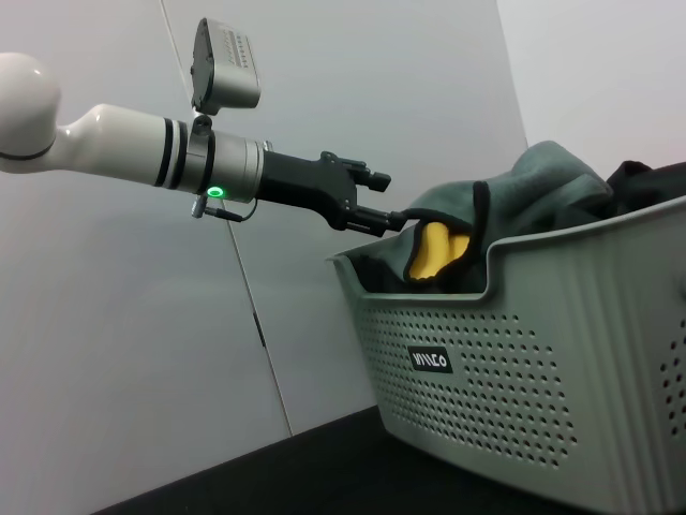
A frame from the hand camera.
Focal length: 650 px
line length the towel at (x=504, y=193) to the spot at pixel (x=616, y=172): 167mm
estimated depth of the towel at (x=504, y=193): 483mm
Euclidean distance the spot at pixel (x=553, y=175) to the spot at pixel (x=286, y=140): 357mm
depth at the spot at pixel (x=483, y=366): 478mm
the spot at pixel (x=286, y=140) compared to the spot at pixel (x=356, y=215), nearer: the spot at pixel (x=356, y=215)
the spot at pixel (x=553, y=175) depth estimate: 478mm
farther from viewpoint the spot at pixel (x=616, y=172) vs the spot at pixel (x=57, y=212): the spot at pixel (x=57, y=212)
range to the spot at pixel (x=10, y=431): 671mm
